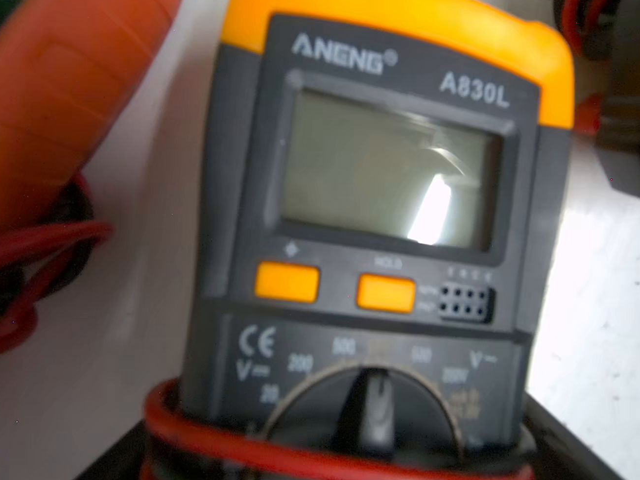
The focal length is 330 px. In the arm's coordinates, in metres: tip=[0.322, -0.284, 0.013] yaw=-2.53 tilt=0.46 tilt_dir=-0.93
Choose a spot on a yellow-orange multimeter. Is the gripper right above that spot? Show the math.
Yellow-orange multimeter: at (391, 114)
Spot straight below the gripper: (348, 402)
Offset right in the image ≈ 0.008 m
Offset up in the image ≈ 0.067 m
Image right, in the arm's axes = (cos(yaw), sin(yaw)) = (cos(-2.53), sin(-2.53)) = (-0.819, -0.574)
Image up, in the arm's axes = (-sin(yaw), cos(yaw)) = (0.574, -0.819)
Move = offset right · image right + offset up · image up = 0.008 · (-0.819, -0.574) + 0.067 · (0.574, -0.819) = (0.032, -0.059) m
Goal = tip + move = (0.322, -0.284) + (0.032, -0.059) = (0.354, -0.343) m
Length of the move = √(0.032² + (-0.059)²) = 0.067 m
Lined up (within 0.02 m)? 0.067 ≥ 0.02, so no
